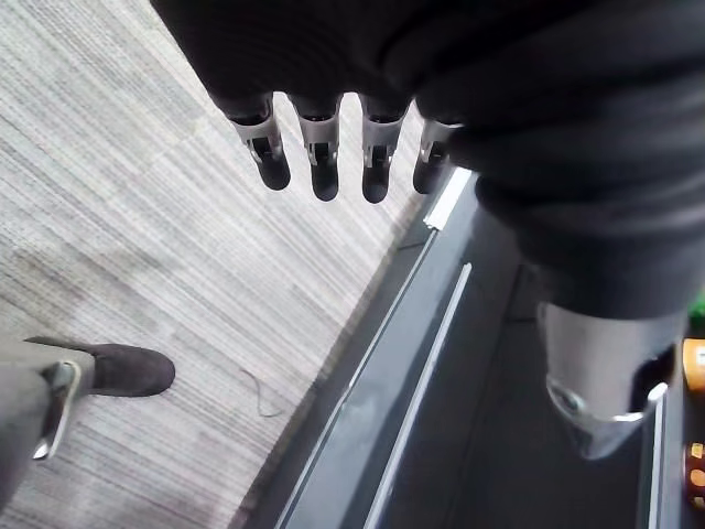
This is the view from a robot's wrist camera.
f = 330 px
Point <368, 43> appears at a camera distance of 2.4 inches.
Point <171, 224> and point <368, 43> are 22.0 inches apart.
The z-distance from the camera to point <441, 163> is 5.6 inches.
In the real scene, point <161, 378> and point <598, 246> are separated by 21.8 inches, point to point.
